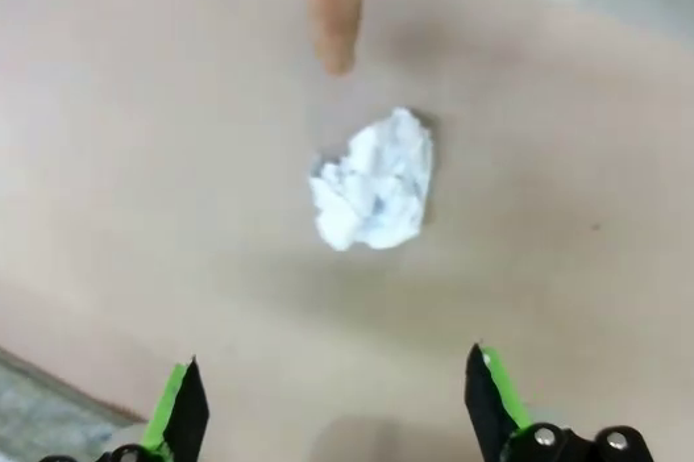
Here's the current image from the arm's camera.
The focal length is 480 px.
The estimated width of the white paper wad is 5.4 cm.
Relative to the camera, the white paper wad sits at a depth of 19.9 cm.
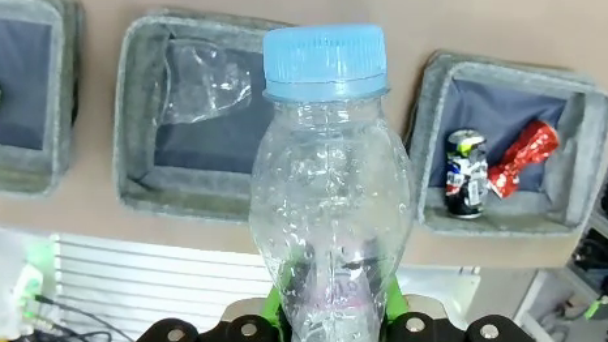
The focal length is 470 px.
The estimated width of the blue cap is 1.6 cm.
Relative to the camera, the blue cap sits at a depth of 10.2 cm.
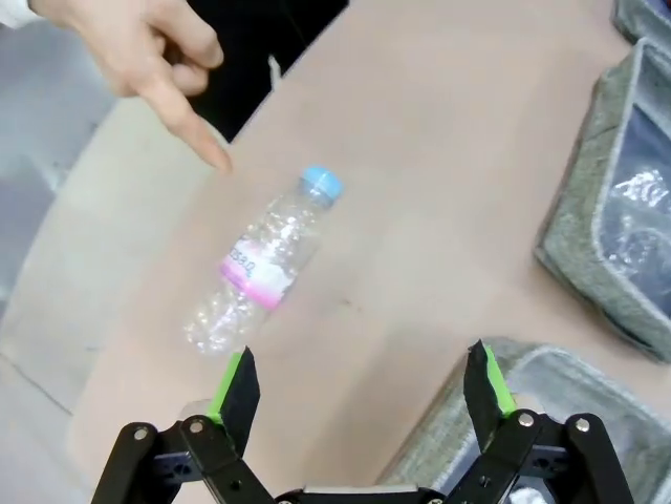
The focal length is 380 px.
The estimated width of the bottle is 5.4 cm.
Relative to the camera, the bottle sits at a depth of 27.1 cm.
